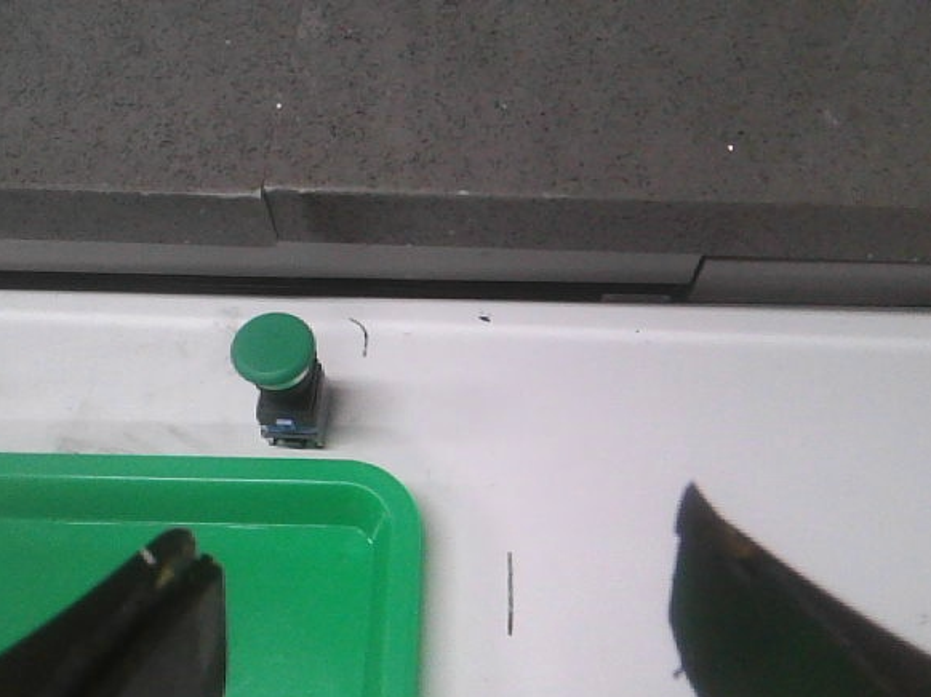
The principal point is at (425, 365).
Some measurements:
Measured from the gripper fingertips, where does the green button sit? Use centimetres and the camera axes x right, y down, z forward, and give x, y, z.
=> -7.1, -4.0, 23.6
